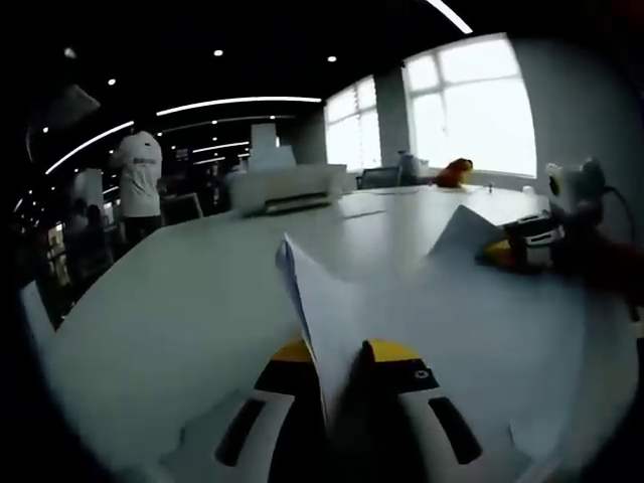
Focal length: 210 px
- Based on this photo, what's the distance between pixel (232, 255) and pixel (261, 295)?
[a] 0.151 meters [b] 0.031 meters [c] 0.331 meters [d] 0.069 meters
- [a] 0.151 meters
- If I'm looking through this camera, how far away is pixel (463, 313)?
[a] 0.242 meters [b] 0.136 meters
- [b] 0.136 meters
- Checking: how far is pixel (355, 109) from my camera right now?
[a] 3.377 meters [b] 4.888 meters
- [a] 3.377 meters
